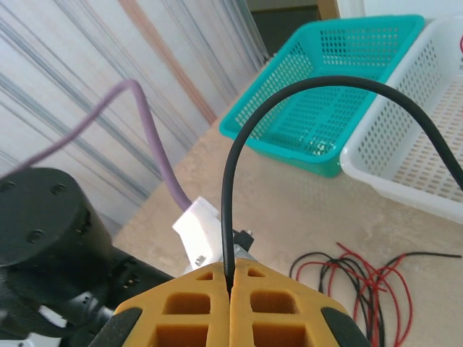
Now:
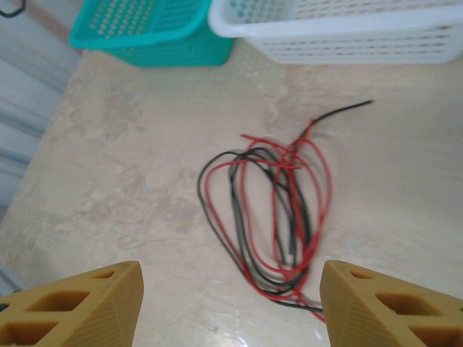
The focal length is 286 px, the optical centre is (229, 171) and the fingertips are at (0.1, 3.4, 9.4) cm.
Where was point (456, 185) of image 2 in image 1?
out of view
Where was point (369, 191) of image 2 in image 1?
[446, 336]
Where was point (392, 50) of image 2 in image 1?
out of view
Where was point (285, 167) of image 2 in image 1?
[371, 285]
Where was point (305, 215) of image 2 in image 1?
[382, 334]
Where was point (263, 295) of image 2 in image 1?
out of view
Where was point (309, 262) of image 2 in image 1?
out of view
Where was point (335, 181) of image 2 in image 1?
[415, 314]
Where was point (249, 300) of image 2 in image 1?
out of view
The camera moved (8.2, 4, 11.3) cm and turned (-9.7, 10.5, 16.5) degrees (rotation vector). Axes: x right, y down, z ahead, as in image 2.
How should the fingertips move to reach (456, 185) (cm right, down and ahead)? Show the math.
Same point in image 1: out of view, so can't triangulate
Depth by eye ≈ 24.3 cm
Right of the camera ≈ 19.5 cm
Down from the camera ≈ 1.2 cm
Offset = (right, down, depth) - fingertips = (19.5, 1.2, 24.3) - (0.1, 3.4, 9.4) = (19.4, -2.2, 14.9) cm
Is that point where the fingertips would close? no
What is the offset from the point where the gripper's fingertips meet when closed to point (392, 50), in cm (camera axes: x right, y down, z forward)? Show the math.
Same point in image 1: out of view, so can't triangulate
Depth by eye ≈ 26.1 cm
Right of the camera ≈ 15.0 cm
Down from the camera ≈ -11.2 cm
Offset = (right, down, depth) - fingertips = (15.0, -11.2, 26.1) - (0.1, 3.4, 9.4) = (14.9, -14.6, 16.7) cm
Is that point where the fingertips would close? no
